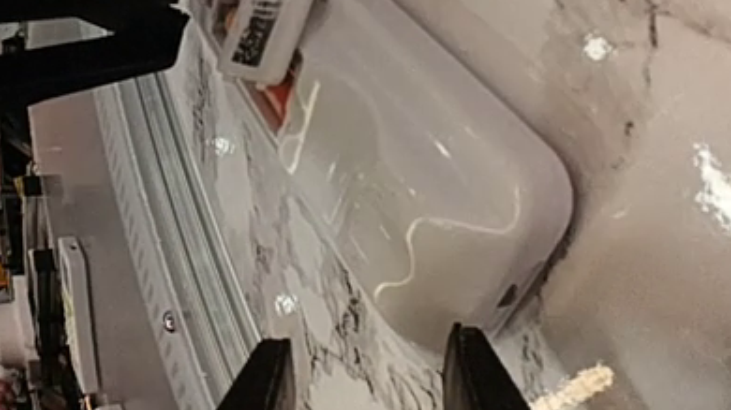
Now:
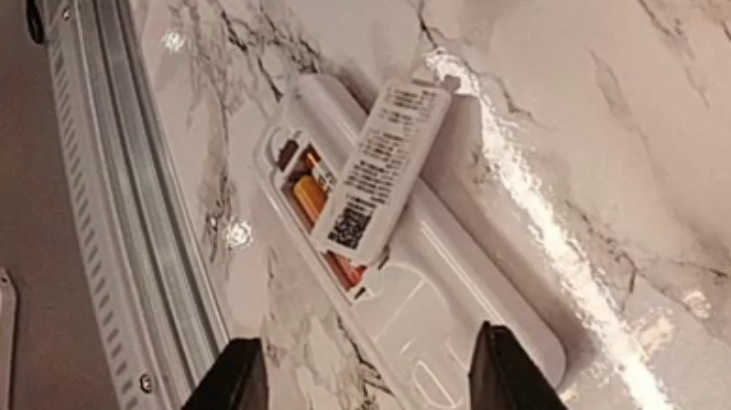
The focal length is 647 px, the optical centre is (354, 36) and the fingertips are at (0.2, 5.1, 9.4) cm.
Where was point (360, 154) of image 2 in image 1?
out of view
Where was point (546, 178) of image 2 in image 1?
out of view
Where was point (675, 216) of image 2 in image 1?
out of view
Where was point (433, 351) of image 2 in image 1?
[369, 192]
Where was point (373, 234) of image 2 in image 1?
[278, 39]
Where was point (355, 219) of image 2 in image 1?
[262, 29]
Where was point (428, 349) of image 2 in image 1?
[363, 191]
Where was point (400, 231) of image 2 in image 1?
[316, 30]
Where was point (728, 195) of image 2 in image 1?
out of view
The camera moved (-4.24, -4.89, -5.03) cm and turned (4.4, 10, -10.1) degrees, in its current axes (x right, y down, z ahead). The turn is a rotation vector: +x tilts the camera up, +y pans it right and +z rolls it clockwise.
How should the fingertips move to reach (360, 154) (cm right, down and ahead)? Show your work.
In image 1: out of view, so can't triangulate
Depth: about 18.8 cm
Right of the camera = (x - centre x) * depth / focal length = (360 - 354) * 18.8 / 647 = 0.2 cm
Down from the camera = (y - centre y) * depth / focal length = (154 - 36) * 18.8 / 647 = 3.4 cm
From the fingertips = (right, down, depth) - fingertips = (0.2, 3.4, 18.8) - (0.2, 5.1, 9.4) = (0.0, -1.7, 9.4) cm
Between the fingers? no
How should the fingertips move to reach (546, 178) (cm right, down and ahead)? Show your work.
In image 1: out of view, so can't triangulate
Depth: about 16.6 cm
Right of the camera: about 5.2 cm
Down from the camera: about 3.8 cm
From the fingertips = (right, down, depth) - fingertips = (5.2, 3.8, 16.6) - (0.2, 5.1, 9.4) = (5.0, -1.3, 7.2) cm
Between the fingers? no
